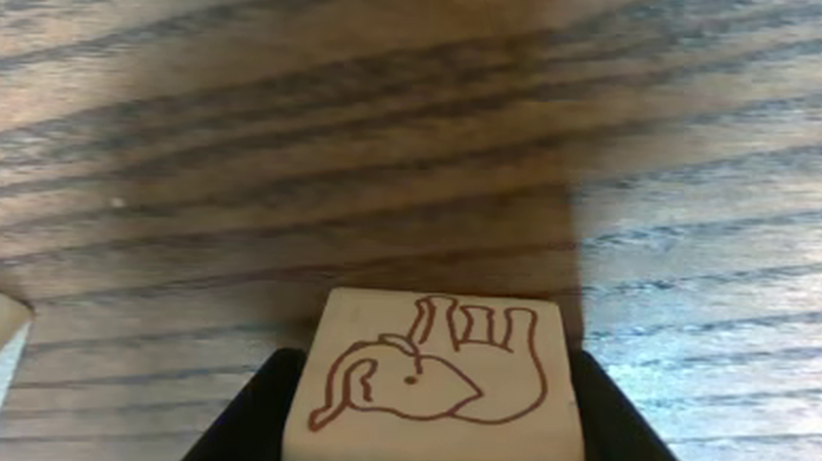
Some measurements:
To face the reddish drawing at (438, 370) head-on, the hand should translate 0.4 centimeters right and 1.4 centimeters up.
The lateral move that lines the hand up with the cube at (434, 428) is 0.3 centimeters right.
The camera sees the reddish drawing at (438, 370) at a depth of 7.9 centimeters.
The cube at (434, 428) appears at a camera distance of 7.2 centimeters.
